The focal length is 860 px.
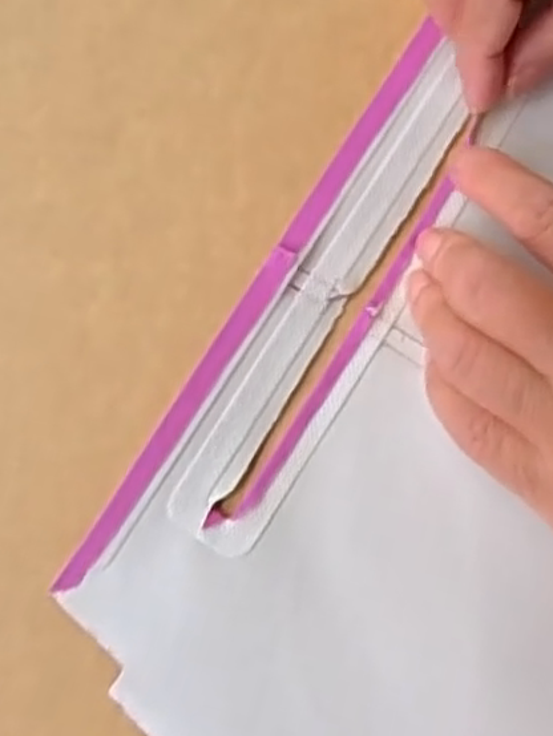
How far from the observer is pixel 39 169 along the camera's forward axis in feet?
0.941

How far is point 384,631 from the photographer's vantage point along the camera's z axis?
0.280 m

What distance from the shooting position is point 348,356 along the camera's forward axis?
279 mm

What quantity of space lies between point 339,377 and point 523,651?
9.8 centimetres

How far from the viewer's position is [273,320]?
0.917 feet

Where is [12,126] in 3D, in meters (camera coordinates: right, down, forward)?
(-0.089, -0.081, 0.286)

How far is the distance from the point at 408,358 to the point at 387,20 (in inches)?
4.55

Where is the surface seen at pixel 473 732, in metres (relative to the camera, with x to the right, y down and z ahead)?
(0.059, 0.106, 0.280)

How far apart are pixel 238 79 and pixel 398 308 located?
0.307 ft

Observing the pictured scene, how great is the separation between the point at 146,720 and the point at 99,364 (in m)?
0.106

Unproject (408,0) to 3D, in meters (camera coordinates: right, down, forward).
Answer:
(0.045, -0.126, 0.277)

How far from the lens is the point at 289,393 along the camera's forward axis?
11.09 inches

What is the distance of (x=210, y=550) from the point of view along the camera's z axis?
0.925ft

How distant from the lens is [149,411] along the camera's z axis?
287 mm

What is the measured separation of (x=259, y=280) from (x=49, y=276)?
71 millimetres

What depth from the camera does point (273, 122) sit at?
0.280 meters

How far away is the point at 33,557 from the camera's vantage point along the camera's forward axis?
29.2 centimetres

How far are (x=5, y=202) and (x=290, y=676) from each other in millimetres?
173
